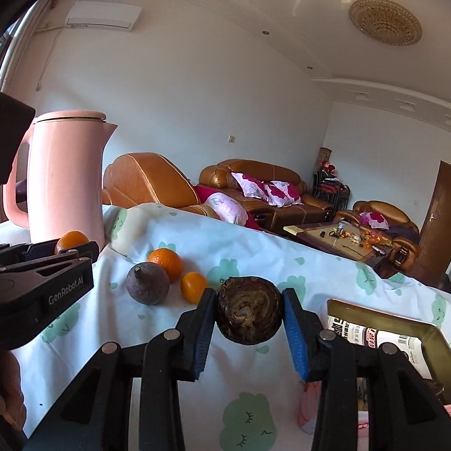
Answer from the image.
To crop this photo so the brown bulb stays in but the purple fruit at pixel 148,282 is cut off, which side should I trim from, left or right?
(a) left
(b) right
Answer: (a)
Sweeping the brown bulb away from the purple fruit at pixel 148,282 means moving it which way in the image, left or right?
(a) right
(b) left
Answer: (a)
